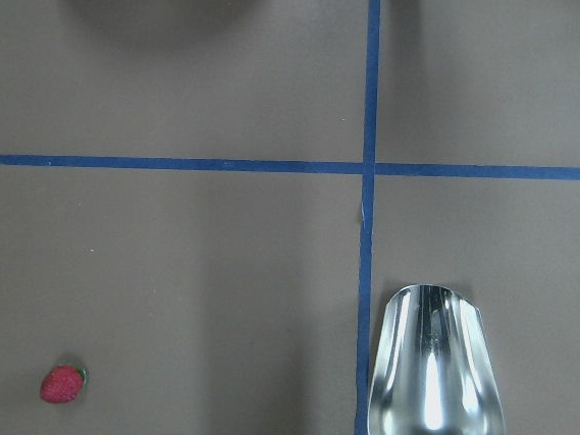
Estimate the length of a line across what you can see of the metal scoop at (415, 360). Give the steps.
True size ≈ 8.5 cm
Edges: (376, 360), (488, 360)
Apparent size = 488 − 376 = 112 px
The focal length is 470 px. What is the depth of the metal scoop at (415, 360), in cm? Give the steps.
Distance = focal length × true size / apparent size = 470 × 8.5 / 112 = 35.7 cm
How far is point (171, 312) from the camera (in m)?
0.409
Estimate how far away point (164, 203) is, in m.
0.415
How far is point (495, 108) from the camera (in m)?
0.386
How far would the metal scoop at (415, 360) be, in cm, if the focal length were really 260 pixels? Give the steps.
Distance = focal length × true size / apparent size = 260 × 8.5 / 112 = 19.7 cm
